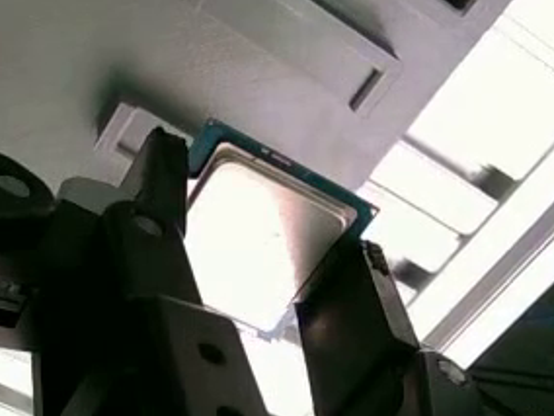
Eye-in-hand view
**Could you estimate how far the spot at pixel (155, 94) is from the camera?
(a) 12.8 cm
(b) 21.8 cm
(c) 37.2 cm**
(b) 21.8 cm

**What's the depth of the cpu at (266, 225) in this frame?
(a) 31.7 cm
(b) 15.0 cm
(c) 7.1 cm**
(b) 15.0 cm

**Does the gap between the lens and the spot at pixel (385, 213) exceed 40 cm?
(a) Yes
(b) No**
(b) No

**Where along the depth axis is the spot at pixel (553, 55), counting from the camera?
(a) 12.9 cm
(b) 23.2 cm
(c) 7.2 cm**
(b) 23.2 cm

